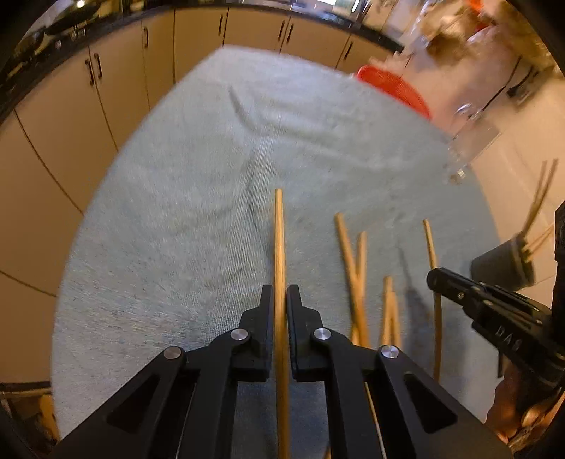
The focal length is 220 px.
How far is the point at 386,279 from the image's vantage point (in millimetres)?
180

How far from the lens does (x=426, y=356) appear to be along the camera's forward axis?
6.10 inches

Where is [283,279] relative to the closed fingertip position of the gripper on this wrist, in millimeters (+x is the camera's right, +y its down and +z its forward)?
(3, -8, 2)

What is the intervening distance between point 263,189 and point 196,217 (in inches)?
2.47

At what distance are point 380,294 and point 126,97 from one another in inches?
50.00

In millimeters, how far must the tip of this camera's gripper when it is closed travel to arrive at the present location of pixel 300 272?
37

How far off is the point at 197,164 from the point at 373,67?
874mm

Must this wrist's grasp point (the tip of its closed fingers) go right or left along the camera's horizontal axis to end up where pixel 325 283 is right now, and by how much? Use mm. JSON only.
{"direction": "right", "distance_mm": 36}

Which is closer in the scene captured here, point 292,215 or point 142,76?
point 292,215

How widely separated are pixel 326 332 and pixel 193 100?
0.940 feet

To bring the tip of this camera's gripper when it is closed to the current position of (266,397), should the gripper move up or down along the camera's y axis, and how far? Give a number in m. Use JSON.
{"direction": "down", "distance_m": 0.075}

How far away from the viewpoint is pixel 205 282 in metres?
0.14

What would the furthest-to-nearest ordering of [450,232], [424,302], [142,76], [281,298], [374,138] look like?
1. [142,76]
2. [374,138]
3. [450,232]
4. [424,302]
5. [281,298]

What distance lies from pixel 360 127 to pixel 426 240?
18.9 cm

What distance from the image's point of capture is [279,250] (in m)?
0.14

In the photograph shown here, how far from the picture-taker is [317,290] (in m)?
0.16

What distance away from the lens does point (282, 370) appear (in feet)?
0.35

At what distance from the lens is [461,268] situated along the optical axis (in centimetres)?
22.0

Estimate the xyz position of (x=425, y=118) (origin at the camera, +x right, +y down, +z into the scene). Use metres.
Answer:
(0.396, -0.319, 0.428)

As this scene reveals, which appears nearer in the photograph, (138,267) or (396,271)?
(138,267)

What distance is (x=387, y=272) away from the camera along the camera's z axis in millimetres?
184

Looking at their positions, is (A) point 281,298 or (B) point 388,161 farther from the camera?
(B) point 388,161

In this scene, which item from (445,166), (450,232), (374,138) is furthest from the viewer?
(445,166)

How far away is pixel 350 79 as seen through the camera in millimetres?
381

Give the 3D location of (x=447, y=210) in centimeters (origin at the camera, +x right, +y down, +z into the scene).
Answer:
(25.9, -3.9, 26.2)

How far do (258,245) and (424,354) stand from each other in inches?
7.67

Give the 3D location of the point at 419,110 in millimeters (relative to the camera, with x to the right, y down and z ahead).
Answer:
(582, -524, 657)
